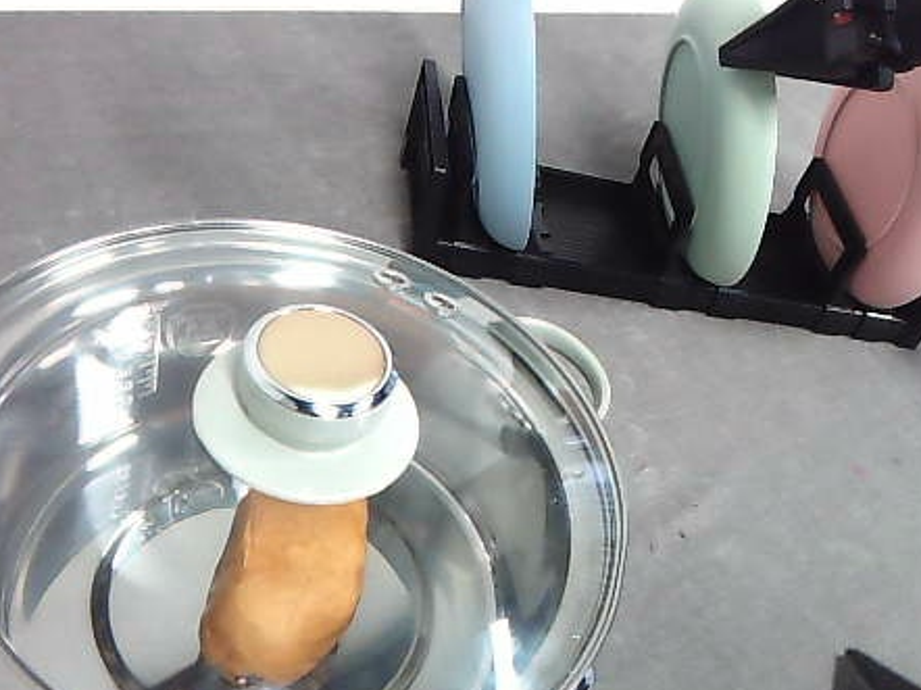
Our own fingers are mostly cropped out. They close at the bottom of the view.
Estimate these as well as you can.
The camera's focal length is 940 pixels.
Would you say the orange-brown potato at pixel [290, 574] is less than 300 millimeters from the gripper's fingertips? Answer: Yes.
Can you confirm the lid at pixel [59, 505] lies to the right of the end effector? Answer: No.
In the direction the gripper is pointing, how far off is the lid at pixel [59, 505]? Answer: 0.239 meters.
